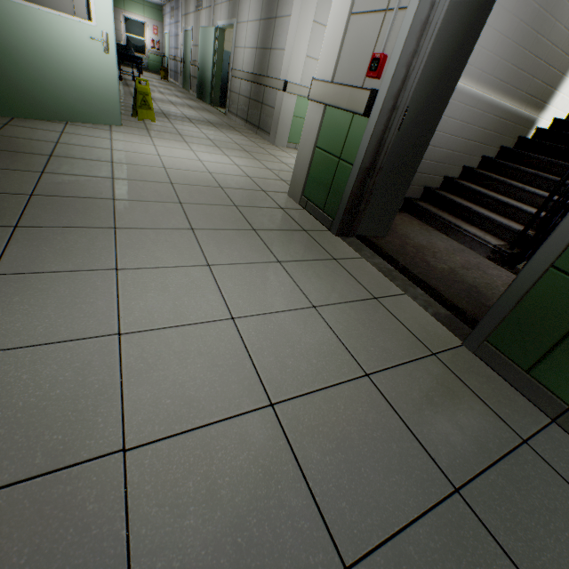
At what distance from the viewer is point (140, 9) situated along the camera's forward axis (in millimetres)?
15992

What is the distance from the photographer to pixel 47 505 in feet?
2.39

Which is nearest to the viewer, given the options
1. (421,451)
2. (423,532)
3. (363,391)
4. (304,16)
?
(423,532)

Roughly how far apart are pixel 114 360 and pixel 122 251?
0.84 metres

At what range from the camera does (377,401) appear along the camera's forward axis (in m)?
1.23

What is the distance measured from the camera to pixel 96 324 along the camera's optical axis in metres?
1.23

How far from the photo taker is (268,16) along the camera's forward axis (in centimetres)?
584

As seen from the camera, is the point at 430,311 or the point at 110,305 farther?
the point at 430,311

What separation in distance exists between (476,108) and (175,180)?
3753 mm

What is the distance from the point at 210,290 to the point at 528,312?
165cm

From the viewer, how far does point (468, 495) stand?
3.25 ft

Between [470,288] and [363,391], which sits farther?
[470,288]

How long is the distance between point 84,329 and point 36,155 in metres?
2.46

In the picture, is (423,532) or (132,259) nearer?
(423,532)

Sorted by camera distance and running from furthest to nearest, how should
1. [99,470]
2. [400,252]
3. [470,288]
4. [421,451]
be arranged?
[400,252], [470,288], [421,451], [99,470]

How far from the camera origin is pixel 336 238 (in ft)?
8.60

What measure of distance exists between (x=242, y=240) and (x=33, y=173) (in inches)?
70.6

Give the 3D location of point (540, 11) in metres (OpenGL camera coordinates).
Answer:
(2.81, 3.00, -3.12)

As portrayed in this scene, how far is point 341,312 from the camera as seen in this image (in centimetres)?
170

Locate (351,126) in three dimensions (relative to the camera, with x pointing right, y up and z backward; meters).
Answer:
(0.57, 1.33, -2.40)

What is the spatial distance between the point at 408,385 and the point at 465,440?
29 centimetres

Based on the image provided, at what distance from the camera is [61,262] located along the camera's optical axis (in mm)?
1498

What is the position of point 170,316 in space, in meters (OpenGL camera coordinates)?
(-0.55, -0.15, -1.36)
